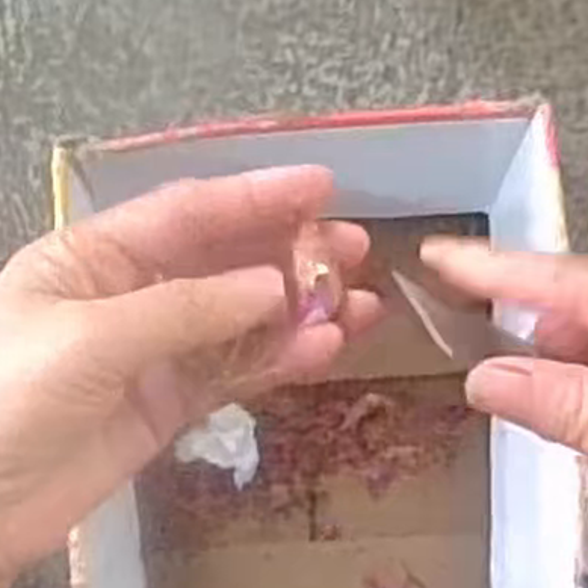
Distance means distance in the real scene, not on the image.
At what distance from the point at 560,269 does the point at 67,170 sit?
38.9 cm

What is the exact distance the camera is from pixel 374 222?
0.79 meters

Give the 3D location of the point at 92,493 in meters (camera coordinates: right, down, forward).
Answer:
(-0.058, 0.057, 0.326)

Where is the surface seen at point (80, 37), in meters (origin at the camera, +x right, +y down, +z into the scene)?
(-0.153, -0.182, 0.835)

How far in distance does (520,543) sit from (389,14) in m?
0.38

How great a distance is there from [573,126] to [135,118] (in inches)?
11.99

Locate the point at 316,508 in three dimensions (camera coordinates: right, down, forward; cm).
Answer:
(1.6, 14.8, 79.5)

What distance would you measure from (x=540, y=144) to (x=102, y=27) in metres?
0.34

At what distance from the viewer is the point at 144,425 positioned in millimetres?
339

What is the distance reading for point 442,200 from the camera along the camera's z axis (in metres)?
0.77

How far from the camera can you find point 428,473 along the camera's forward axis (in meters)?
0.80

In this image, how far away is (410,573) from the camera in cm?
80.1

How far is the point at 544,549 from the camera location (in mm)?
657

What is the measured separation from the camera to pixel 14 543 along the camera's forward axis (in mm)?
310

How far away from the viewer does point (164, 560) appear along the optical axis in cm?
75.7

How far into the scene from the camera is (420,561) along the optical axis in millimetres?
801
